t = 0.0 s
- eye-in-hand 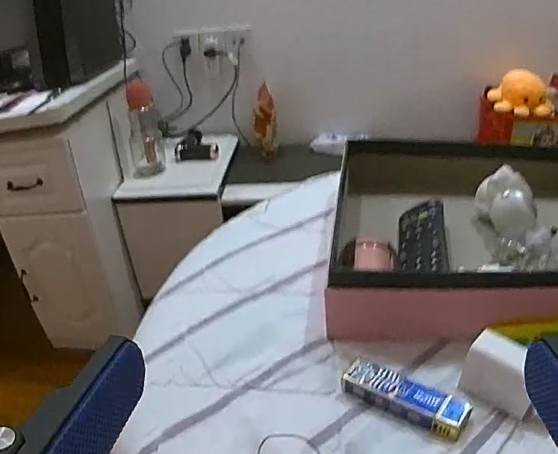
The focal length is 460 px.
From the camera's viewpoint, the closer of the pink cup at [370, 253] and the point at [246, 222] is the pink cup at [370, 253].
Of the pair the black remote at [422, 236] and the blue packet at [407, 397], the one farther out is the black remote.
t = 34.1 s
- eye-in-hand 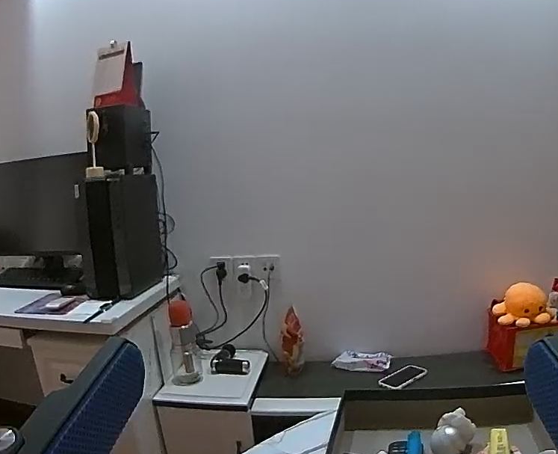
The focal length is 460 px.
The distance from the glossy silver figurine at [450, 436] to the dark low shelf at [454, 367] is 39.3 in.
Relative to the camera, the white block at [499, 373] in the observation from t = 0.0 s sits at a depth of 9.2 in.
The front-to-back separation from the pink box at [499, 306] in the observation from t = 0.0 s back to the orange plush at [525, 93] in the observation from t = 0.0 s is 33.5 in.
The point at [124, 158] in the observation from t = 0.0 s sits 48.2 in from the camera.
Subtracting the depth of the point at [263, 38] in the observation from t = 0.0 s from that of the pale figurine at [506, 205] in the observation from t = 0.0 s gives -36.7 in.
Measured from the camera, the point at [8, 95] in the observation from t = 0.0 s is 42.8 in away.
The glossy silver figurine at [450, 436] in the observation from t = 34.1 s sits 18.8 in from the camera.
